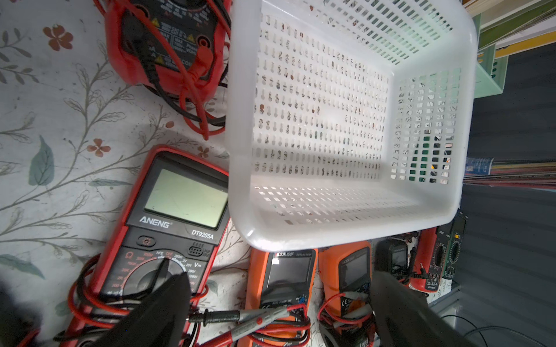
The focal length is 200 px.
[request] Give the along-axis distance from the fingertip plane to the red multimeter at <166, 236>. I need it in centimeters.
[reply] about 6 cm
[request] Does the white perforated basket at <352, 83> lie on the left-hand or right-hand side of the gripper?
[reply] right
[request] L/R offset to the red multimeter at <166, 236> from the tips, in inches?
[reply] left 4 in
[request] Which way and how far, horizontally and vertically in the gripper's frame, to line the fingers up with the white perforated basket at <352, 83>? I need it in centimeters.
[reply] right 11 cm; up 7 cm
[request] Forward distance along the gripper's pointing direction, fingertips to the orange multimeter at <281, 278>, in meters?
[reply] about 0.09 m
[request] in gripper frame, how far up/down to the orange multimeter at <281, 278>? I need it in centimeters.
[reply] down 11 cm
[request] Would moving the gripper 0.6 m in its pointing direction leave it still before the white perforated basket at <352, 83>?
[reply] no
